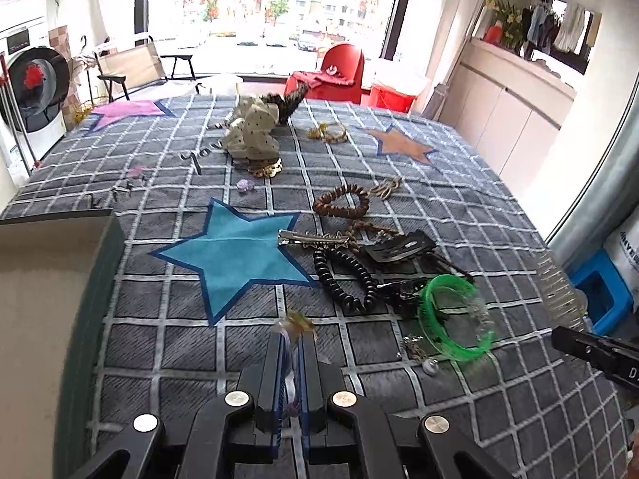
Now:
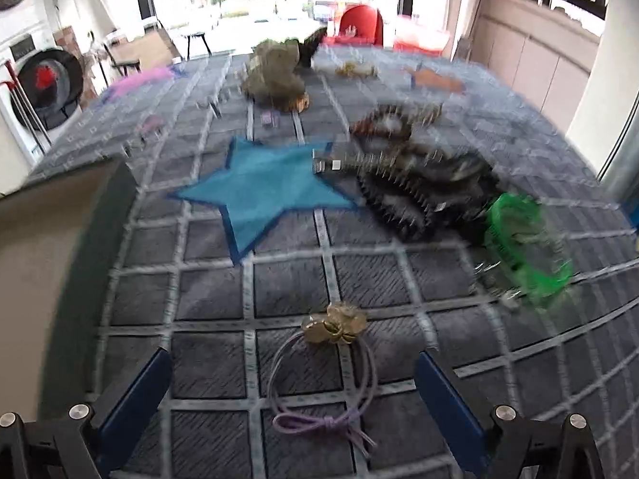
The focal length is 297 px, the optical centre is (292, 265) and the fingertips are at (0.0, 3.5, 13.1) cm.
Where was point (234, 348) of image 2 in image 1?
[209, 393]
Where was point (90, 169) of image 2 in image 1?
[86, 216]
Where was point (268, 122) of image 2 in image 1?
[243, 189]
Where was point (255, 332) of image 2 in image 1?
[225, 382]
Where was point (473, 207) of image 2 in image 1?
[410, 287]
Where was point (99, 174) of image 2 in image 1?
[94, 224]
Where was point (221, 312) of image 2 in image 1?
[199, 364]
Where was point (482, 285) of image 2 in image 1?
[407, 353]
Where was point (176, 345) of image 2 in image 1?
[164, 388]
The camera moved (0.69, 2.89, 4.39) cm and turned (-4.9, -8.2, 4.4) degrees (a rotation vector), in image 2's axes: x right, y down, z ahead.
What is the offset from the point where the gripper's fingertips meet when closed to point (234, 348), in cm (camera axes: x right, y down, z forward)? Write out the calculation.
In image 1: (209, 393)
Lens distortion: too large to triangulate
Depth ~ 13.9 cm
Right of the camera = (x - centre x) * depth / focal length = (234 - 292) * 13.9 / 297 = -2.7 cm
Down from the camera = (y - centre y) * depth / focal length = (348 - 265) * 13.9 / 297 = 3.9 cm
From the fingertips = (right, down, depth) - fingertips = (-2.7, 3.9, 13.9) - (0.0, 3.5, 13.1) = (-2.7, 0.4, 0.8) cm
Is that point where the fingertips would close? maybe
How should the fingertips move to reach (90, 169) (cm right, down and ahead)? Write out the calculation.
In image 1: (86, 216)
Lens distortion: large, but it mostly cancels out here
Without the rotation = (86, 216) rotated by (4.9, 8.2, -4.4) degrees = (137, 208)
Shift in x = 137 - 90 = 47 px
Pixels from centre = 137 - 292 = -155 px
Depth = (focal length * move right - pixels from centre * move ahead) / shift = (297 * 0.69 - (-155) * 4.39) / 47 = (204.93 - (-680.45)) / 47 = 885.38 / 47 = 18.8 cm
Right of the camera ~ -16.1 cm
Down from the camera ~ -7.7 cm
From the fingertips = (right, down, depth) - fingertips = (-16.1, -7.7, 18.8) - (0.0, 3.5, 13.1) = (-16.1, -11.2, 5.7) cm
Is that point where the fingertips would close? no
